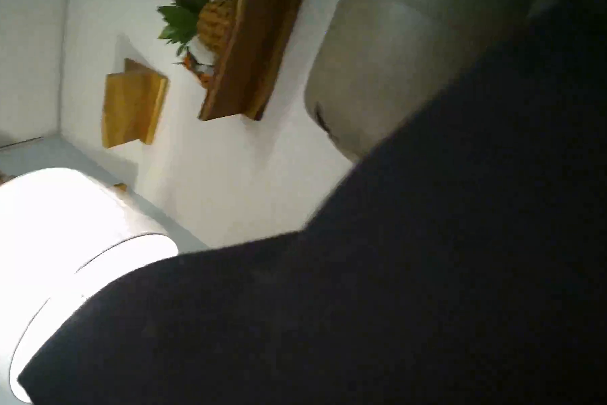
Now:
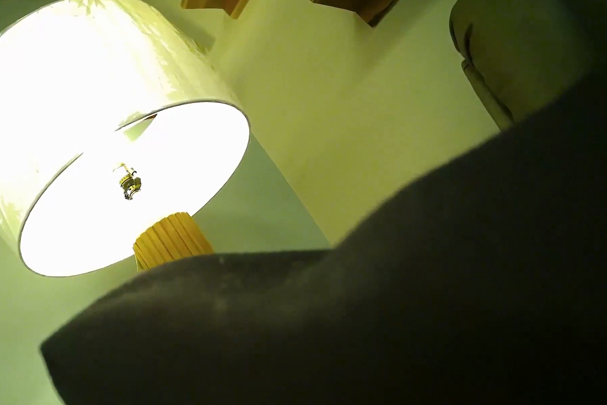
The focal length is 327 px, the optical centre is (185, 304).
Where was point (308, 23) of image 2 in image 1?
[208, 133]
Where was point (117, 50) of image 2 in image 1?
[56, 217]
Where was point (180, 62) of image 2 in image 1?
[105, 214]
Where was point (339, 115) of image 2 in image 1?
[254, 200]
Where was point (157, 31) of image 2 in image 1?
[83, 193]
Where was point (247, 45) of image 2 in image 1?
[166, 164]
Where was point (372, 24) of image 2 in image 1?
[257, 118]
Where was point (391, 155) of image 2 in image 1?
[306, 219]
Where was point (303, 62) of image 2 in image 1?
[213, 167]
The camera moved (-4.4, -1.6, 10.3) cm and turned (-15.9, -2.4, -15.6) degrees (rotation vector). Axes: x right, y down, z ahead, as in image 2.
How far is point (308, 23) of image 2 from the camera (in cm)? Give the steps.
Match in image 1: (208, 133)
Lens distortion: too large to triangulate
Depth ≈ 92.6 cm
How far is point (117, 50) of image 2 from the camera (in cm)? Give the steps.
Match in image 1: (56, 217)
Lens distortion: too large to triangulate
Depth ≈ 37.7 cm
